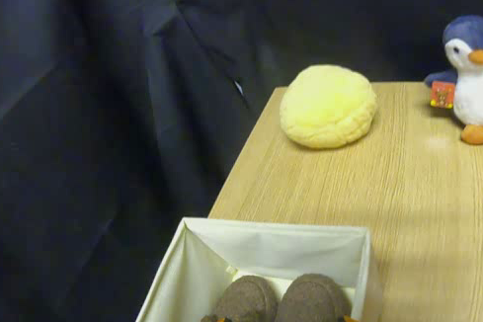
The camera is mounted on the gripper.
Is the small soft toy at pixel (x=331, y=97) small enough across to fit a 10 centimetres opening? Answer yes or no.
No
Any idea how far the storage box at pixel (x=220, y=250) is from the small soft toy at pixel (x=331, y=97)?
31.3 centimetres
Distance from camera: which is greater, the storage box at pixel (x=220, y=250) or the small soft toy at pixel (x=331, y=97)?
The small soft toy
